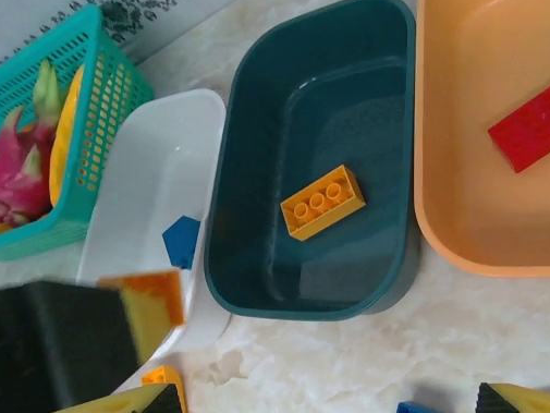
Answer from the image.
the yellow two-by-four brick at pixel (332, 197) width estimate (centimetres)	3.8
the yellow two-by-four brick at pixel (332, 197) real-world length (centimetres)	6.7
